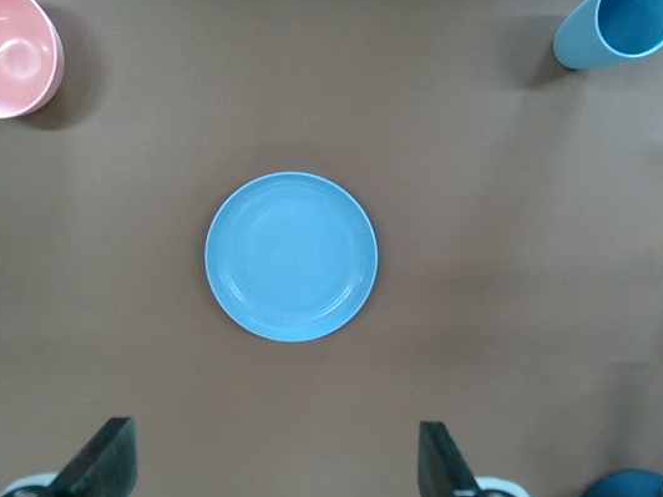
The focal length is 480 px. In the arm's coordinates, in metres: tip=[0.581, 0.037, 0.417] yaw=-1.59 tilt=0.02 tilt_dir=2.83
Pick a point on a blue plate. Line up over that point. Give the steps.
Blue plate: at (292, 242)
Spot straight below the gripper: (303, 259)
Gap right in the image ≈ -0.013 m
Gap up in the image ≈ 0.022 m
Image right, in the arm's axes = (cos(yaw), sin(yaw)) = (cos(-1.59), sin(-1.59)) = (-0.019, -1.000)
Image up, in the arm's axes = (-sin(yaw), cos(yaw)) = (1.000, -0.019)
Move = gap right * image right + gap up * image up = -0.013 * (-0.019, -1.000) + 0.022 * (1.000, -0.019) = (0.022, 0.013) m
Goal = tip + move = (0.581, 0.037) + (0.022, 0.013) = (0.603, 0.050) m
Length of the move = sqrt(0.022^2 + 0.013^2) = 0.026 m
Lined up before moving (within 0.02 m)? 0.026 >= 0.02, so no
